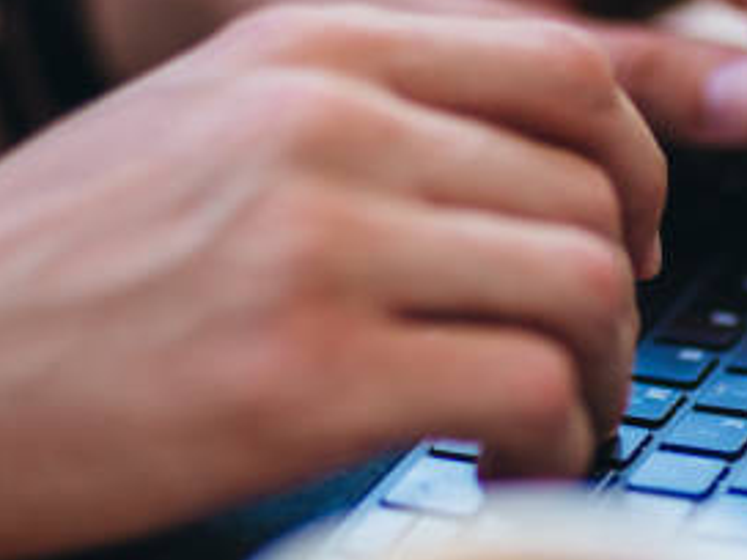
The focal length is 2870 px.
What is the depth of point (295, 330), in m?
0.514
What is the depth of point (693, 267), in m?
0.679
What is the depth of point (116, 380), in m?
0.525
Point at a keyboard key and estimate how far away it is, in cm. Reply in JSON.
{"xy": [438, 487], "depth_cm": 55.2}
